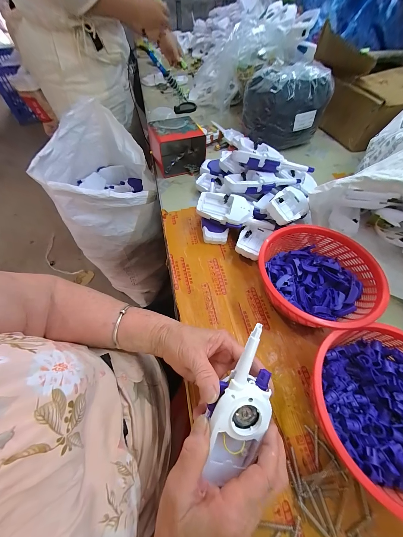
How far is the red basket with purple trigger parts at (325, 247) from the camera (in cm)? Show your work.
Edges: (261, 277), (386, 277)
True size ≈ 20.9 cm
Apparent size = 386 - 261 = 125 px
Focal length ≈ 210 px
Depth = focal length · true size / apparent size = 210 · 20.9 / 125 = 35.1 cm
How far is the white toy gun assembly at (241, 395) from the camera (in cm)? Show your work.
Edges: (261, 332), (203, 469)
True size ≈ 15.4 cm
Apparent size = √((261 - 203)² + (469 - 332)²) = 149 px
Depth = focal length · true size / apparent size = 210 · 15.4 / 149 = 21.7 cm
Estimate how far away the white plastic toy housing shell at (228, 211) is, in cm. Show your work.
Edges: (196, 205), (253, 216)
True size ≈ 11.6 cm
Apparent size = √((253 - 196)² + (216 - 205)²) = 58 px
Depth = focal length · true size / apparent size = 210 · 11.6 / 58 = 42.0 cm
